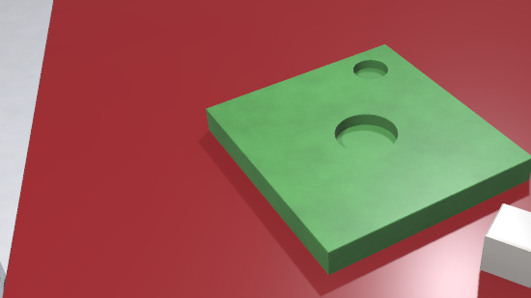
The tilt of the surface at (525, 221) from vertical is 90°.
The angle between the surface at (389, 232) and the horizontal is 90°.
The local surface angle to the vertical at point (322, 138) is 90°.
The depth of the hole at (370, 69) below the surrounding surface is 0.9 centimetres.
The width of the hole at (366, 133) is 5.4 centimetres.
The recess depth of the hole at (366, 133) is 1.2 centimetres.
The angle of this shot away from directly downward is 51°.
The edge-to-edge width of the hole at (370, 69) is 3.3 centimetres.
